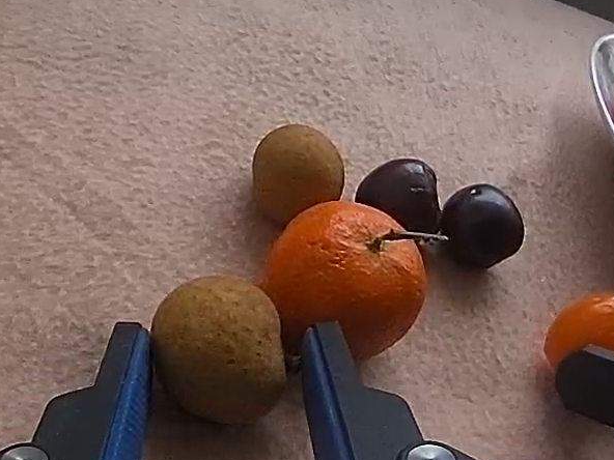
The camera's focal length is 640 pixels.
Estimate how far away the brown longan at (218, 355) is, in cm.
12.5
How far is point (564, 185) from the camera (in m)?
0.212
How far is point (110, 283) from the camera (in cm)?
13.9
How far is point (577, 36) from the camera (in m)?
0.313
